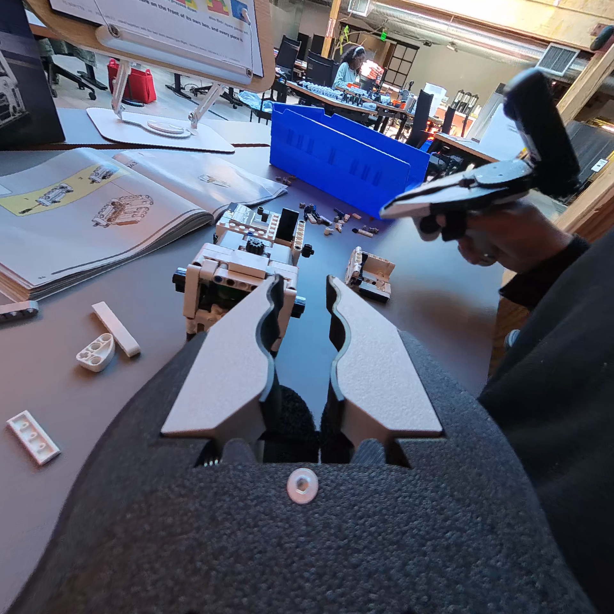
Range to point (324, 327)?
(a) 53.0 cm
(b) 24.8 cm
b
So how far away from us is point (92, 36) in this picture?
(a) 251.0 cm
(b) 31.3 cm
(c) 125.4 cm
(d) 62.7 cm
b
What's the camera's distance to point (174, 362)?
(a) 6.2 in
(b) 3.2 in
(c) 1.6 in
b
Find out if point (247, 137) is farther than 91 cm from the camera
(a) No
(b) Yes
a
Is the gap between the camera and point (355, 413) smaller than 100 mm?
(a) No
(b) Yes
b
